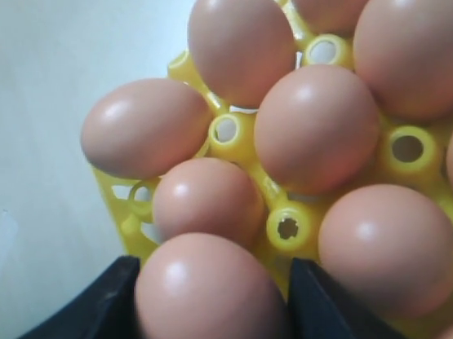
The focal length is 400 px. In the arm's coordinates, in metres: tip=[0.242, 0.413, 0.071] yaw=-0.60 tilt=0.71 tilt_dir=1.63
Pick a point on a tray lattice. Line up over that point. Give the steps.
Tray lattice: pixel (290, 227)
Where the gripper would land: (217, 285)
Error right in the picture ≈ 0.012 m
Error up in the picture ≈ 0.019 m
Picture right, in the arm's axes = (cos(yaw), sin(yaw)) = (cos(-0.60), sin(-0.60)) = (0.825, -0.565)
Picture up, in the arm's axes = (-sin(yaw), cos(yaw)) = (0.565, 0.825)
Move = error right × picture right + error up × picture up = 0.012 × (0.825, -0.565) + 0.019 × (0.565, 0.825) = (0.021, 0.009) m
Goal = tip + move = (0.242, 0.413) + (0.021, 0.009) = (0.263, 0.422) m
Distance to move = √(0.021² + 0.009²) = 0.023 m
Lined up to begin with (within 0.02 m)? 0.023 ≥ 0.02, so no
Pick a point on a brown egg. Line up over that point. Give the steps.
Brown egg: pixel (211, 317)
Where the gripper would land: (217, 285)
Error right in the picture ≈ 0.012 m
Error up in the picture ≈ -0.005 m
Picture right, in the arm's axes = (cos(yaw), sin(yaw)) = (cos(-0.60), sin(-0.60)) = (0.825, -0.565)
Picture up, in the arm's axes = (-sin(yaw), cos(yaw)) = (0.565, 0.825)
Move = error right × picture right + error up × picture up = 0.012 × (0.825, -0.565) + (-0.005) × (0.565, 0.825) = (0.007, -0.011) m
Goal = tip + move = (0.242, 0.413) + (0.007, -0.011) = (0.249, 0.402) m
Distance to move = √(0.007² + (-0.011)²) = 0.013 m
Lined up to begin with (within 0.02 m)? 0.013 < 0.02, so yes
